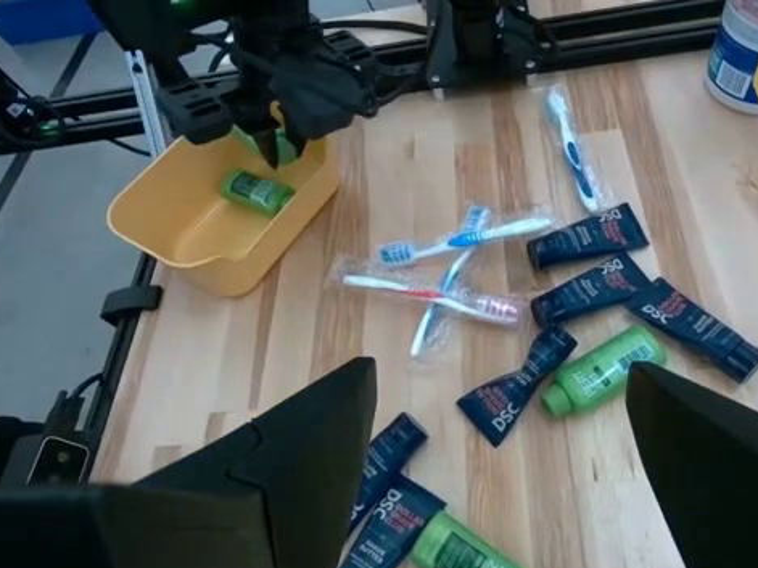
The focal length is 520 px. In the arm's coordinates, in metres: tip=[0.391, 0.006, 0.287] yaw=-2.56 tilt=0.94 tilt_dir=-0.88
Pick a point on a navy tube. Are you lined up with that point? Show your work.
Navy tube: pixel (493, 403)
Going straight down, the gripper lands at: (532, 550)
Gap right in the picture: about -0.021 m
Gap up in the picture: about 0.100 m
Picture right, in the arm's axes = (cos(yaw), sin(yaw)) = (cos(-2.56), sin(-2.56)) = (-0.836, -0.549)
Picture up, in the arm's axes = (-sin(yaw), cos(yaw)) = (0.549, -0.836)
Move = gap right * picture right + gap up * picture up = -0.021 * (-0.836, -0.549) + 0.100 * (0.549, -0.836) = (0.072, -0.072) m
New position = tip + move = (0.391, 0.006) + (0.072, -0.072) = (0.463, -0.066) m
Length of the move = sqrt(0.072^2 + (-0.072)^2) = 0.102 m
Lined up (within 0.02 m)? 0.102 >= 0.02, so no
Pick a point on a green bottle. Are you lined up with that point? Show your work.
Green bottle: pixel (589, 380)
Going straight down, the gripper lands at: (532, 550)
Gap right in the picture: about 0.052 m
Gap up in the picture: about 0.110 m
Picture right, in the arm's axes = (cos(yaw), sin(yaw)) = (cos(-2.56), sin(-2.56)) = (-0.836, -0.549)
Picture up, in the arm's axes = (-sin(yaw), cos(yaw)) = (0.549, -0.836)
Move = gap right * picture right + gap up * picture up = 0.052 * (-0.836, -0.549) + 0.110 * (0.549, -0.836) = (0.017, -0.121) m
New position = tip + move = (0.391, 0.006) + (0.017, -0.121) = (0.408, -0.115) m
Length of the move = sqrt(0.017^2 + (-0.121)^2) = 0.122 m
Lined up (within 0.02 m)? 0.122 >= 0.02, so no
